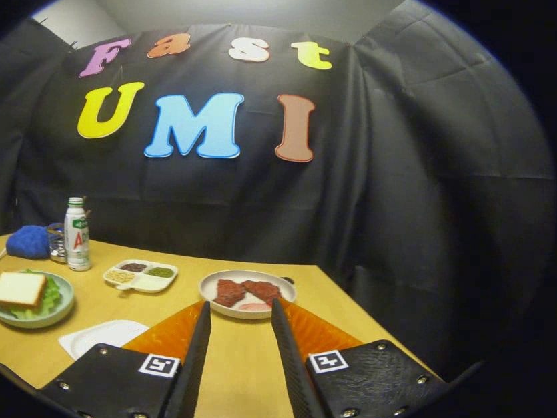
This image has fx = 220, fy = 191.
Pixel 378,248 is it farther from camera than the white bottle at 77,234? True or false? Answer: true
I need to know which is nearer the camera, the white oval tray at 211,285 or pixel 403,234. Answer: the white oval tray at 211,285
Estimate how far from the lens the divided white dish at 141,276 is. Answer: approx. 40.8 cm
Say whether pixel 103,96 is located less than 32 cm from the camera that shot this. True or false? Answer: false
What's the camera's distance to the flat white tray at 101,336? Answer: approx. 17.5 cm
